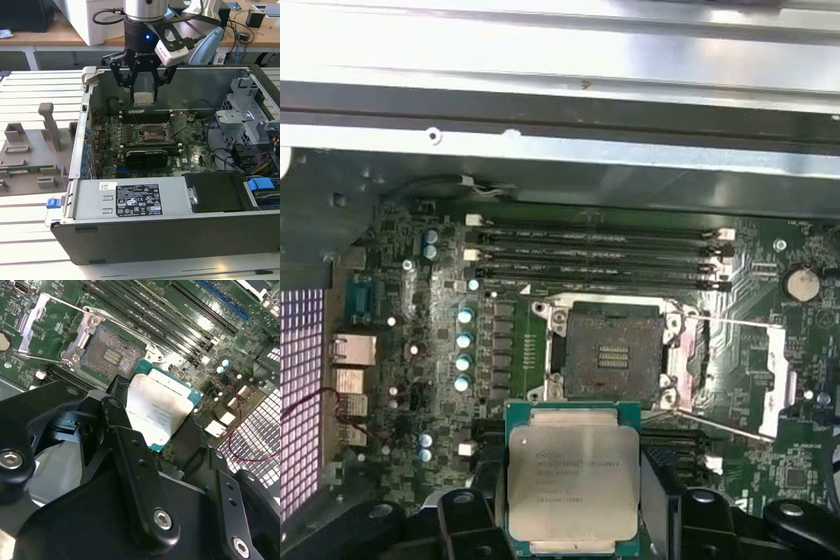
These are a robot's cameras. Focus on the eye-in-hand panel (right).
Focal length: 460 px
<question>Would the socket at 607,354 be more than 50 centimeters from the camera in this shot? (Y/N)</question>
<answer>N.</answer>
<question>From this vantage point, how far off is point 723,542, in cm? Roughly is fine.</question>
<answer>10 centimeters.</answer>
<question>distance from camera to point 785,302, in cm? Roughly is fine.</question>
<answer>29 centimeters.</answer>
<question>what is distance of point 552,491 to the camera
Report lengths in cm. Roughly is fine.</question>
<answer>15 centimeters.</answer>
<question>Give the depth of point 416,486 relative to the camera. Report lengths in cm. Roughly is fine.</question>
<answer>29 centimeters.</answer>
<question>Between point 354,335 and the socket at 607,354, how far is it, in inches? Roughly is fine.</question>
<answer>6 inches.</answer>
